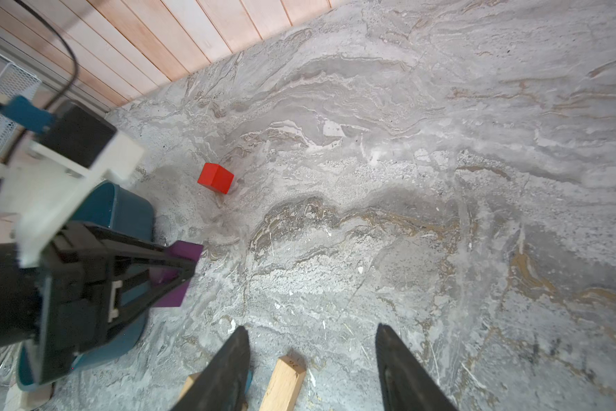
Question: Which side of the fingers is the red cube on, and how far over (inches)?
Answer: It's 5.3 inches to the left.

